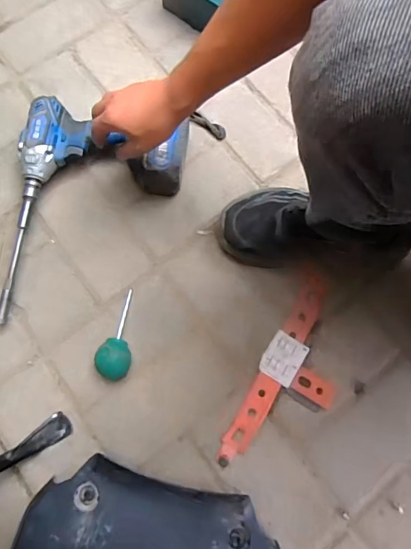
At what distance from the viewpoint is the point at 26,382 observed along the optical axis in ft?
1.87

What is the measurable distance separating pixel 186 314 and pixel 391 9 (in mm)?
472

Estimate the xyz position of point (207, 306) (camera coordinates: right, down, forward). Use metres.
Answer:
(0.001, 0.043, 0.612)

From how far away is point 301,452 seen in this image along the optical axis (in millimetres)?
589

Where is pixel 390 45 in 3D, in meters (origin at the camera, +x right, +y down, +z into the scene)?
(0.079, -0.099, 0.183)

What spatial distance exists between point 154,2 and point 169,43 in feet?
0.28

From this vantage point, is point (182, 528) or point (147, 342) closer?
point (182, 528)

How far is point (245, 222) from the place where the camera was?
58.0cm

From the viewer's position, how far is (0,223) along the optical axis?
23.98 inches

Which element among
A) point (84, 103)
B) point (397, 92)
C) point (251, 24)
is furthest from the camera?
point (84, 103)

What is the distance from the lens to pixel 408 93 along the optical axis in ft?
0.60

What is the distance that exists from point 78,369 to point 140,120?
13.29 inches

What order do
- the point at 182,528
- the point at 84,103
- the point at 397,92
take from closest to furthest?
the point at 397,92, the point at 182,528, the point at 84,103

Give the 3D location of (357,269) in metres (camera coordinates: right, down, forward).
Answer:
(0.206, -0.009, 0.609)

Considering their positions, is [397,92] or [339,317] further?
[339,317]

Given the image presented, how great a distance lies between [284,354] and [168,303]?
0.17 meters

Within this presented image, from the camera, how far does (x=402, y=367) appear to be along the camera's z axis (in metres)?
0.62

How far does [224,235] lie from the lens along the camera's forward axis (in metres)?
0.59

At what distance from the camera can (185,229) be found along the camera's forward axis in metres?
0.63

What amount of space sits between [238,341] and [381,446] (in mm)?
219

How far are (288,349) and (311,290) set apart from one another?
88 mm

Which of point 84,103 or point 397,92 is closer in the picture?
point 397,92

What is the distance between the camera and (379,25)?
18.5cm
